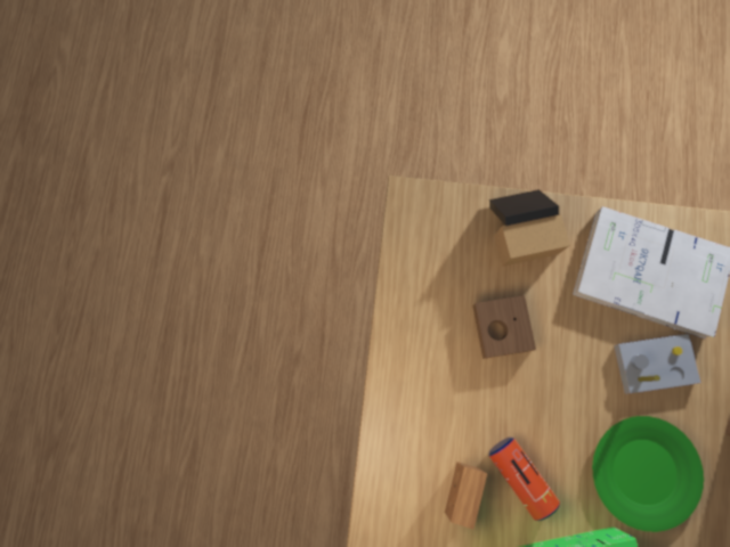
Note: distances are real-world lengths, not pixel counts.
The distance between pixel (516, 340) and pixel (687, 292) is 12.7 inches.
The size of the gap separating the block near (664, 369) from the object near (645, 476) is 1.6 inches.
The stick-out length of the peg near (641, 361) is 0.6 inches.
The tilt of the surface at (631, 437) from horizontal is 19 degrees.
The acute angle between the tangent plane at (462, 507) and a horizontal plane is 1 degree.
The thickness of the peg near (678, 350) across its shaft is 0.6 inches.
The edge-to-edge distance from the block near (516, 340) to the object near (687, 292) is 3.8 inches.
